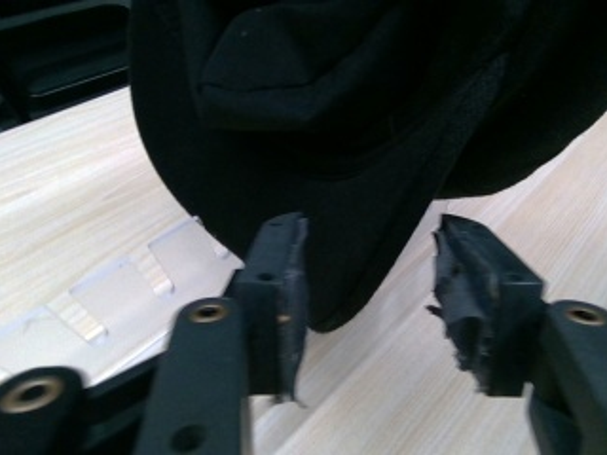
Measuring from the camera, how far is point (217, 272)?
0.252 m

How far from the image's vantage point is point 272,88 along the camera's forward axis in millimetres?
145

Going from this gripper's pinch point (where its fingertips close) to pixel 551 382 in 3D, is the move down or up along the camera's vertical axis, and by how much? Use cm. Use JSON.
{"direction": "down", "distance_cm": 1.9}

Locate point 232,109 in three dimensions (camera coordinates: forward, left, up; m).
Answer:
(0.154, 0.026, 0.044)

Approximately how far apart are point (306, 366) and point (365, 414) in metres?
0.040

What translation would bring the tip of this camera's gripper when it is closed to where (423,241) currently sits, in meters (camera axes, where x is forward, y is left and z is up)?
(0.175, -0.067, -0.003)

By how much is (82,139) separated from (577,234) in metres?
0.434

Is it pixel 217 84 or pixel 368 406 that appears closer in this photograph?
pixel 217 84

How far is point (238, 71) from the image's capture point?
15.1cm

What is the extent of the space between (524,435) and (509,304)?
0.167 metres

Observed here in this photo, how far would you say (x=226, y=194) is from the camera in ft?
0.680

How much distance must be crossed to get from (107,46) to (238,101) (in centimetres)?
118.1

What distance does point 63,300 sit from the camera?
0.273m

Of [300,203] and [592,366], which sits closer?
[592,366]

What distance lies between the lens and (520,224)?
0.295 metres

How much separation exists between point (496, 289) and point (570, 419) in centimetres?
2.4

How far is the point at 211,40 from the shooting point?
0.537 feet

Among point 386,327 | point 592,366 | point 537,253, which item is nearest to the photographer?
point 592,366

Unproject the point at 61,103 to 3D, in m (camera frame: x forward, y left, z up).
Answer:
(1.010, 0.564, 0.291)

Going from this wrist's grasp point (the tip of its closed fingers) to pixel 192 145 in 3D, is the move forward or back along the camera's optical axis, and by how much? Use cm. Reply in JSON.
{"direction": "forward", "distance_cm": 9.5}

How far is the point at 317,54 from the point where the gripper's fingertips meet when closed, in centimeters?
6.8

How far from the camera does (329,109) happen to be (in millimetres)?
135

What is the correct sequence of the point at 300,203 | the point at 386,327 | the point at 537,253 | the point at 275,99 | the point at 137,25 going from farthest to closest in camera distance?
the point at 537,253, the point at 386,327, the point at 137,25, the point at 300,203, the point at 275,99

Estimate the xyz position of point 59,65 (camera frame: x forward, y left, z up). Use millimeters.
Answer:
(1066, 600, 401)

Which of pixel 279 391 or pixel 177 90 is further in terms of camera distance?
pixel 177 90

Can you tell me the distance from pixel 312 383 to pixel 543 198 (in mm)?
234

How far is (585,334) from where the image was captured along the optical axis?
0.062 m
